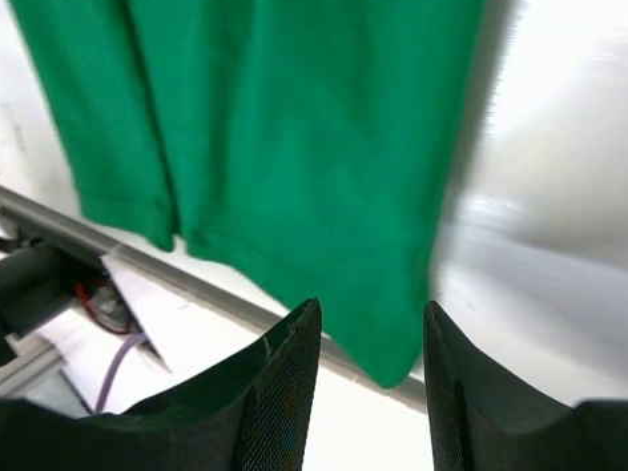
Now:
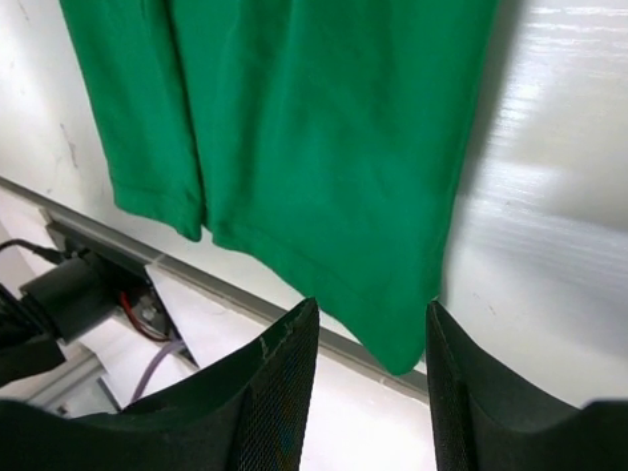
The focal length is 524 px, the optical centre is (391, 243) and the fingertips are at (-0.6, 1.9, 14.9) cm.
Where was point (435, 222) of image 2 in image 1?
[420, 228]
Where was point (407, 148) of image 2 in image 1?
[390, 150]
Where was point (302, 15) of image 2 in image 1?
[269, 5]
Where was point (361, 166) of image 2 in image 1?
[339, 170]
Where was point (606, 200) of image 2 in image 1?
[592, 220]
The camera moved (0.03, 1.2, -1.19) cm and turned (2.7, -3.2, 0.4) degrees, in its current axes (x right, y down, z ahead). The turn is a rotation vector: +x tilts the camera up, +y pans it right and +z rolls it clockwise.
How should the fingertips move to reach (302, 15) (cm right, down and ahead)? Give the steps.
Match in image 1: (269, 5)
Lens distortion: small
Corrected for the turn = (269, 5) rotated by (-2.7, 3.2, -0.4) degrees = (300, 37)
Disparity in y = 37 - 15 = 22 px
Pixels from centre = 37 - 243 = -206 px
Depth = (focal length × move down - pixels from centre × move ahead) / disparity = (524 × 1.2 - (-206) × (-1.19)) / 22 = (628.8 - 245.14) / 22 = 383.66 / 22 = 17.4 cm
Right of the camera = (x - centre x) × depth / focal length = (302 - 391) × 17.4 / 524 = -3.0 cm
Down from the camera = (y - centre y) × depth / focal length = (15 - 243) × 17.4 / 524 = -7.6 cm
From the fingertips = (right, down, depth) - fingertips = (-3.0, -7.6, 17.4) - (-0.6, 1.9, 14.9) = (-2.4, -9.5, 2.5) cm
Between the fingers? no
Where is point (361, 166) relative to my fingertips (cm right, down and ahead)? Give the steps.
Match in image 1: (339, 170)
Lens distortion: small
Corrected for the turn = (339, 170) rotated by (-2.7, 3.2, -0.4) degrees = (368, 196)
Disparity in y = 196 - 166 = 30 px
Pixels from centre = 196 - 243 = -47 px
Depth = (focal length × move down - pixels from centre × move ahead) / disparity = (524 × 1.2 - (-47) × (-1.19)) / 30 = (628.8 - 55.93) / 30 = 572.87 / 30 = 19.1 cm
Right of the camera = (x - centre x) × depth / focal length = (361 - 391) × 19.1 / 524 = -1.1 cm
Down from the camera = (y - centre y) × depth / focal length = (166 - 243) × 19.1 / 524 = -2.8 cm
From the fingertips = (right, down, depth) - fingertips = (-1.1, -2.8, 19.1) - (-0.6, 1.9, 14.9) = (-0.5, -4.7, 4.2) cm
Between the fingers? no
